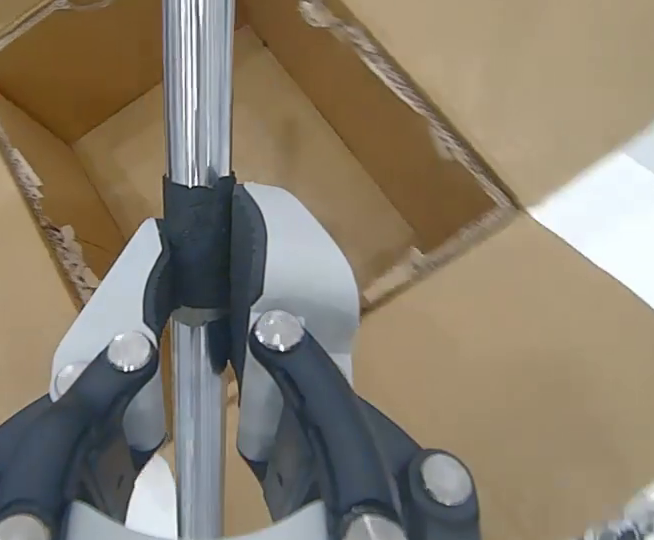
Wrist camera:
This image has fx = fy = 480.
<question>How far away from the viewer does the point at (126,70) sit? [m] Answer in JSON.</question>
<answer>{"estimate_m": 0.402}</answer>
<question>From where this photo was taken, how far away is the point at (377,21)? [m] Answer in JSON.</question>
<answer>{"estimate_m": 0.275}</answer>
<question>depth check: the point at (423,467) beyond the point at (549,374)? Answer in JSON.</question>
<answer>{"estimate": false}</answer>
<question>Compared with the point at (336,331), is the point at (296,67) farther from the camera? Answer in JSON.</question>
<answer>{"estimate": true}</answer>
<question>So how far away from us is the point at (206,274) in this picture? [m] Answer in JSON.</question>
<answer>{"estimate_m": 0.126}</answer>
<question>How far is the point at (296,67) from the point at (549,374)? [m] Answer in JSON.</question>
<answer>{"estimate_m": 0.295}</answer>
<question>Distance of the point at (423,467) relative to the point at (377,21)? [m] Answer in JSON.</question>
<answer>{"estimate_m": 0.260}</answer>
